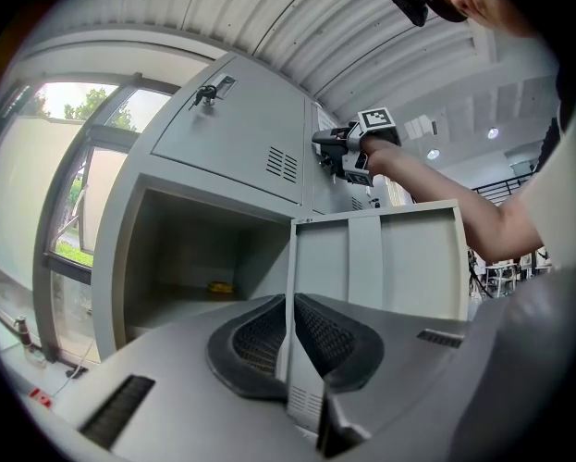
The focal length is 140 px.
The open door at 377,263 is at a depth of 0.16 metres.
The point at 269,282 appears at a camera distance of 0.33 metres.
The vector from the point at 321,217 to the point at 302,235 has a length of 0.05 metres.
The point at 202,275 sits 0.46 metres from the camera.
The image puts the point at 358,213 at a depth of 0.19 metres.
Given the point at 302,235 and the point at 248,239, the farther one from the lens is the point at 248,239.
Of the point at 321,217 and the point at 359,108, the one nearer the lens is the point at 321,217.
